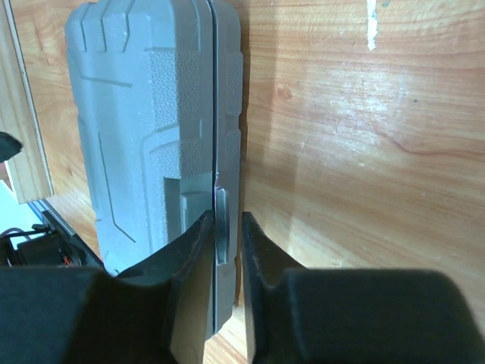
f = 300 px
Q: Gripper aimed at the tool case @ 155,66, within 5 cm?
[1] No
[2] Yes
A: 1
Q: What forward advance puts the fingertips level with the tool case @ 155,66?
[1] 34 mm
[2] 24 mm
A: 1
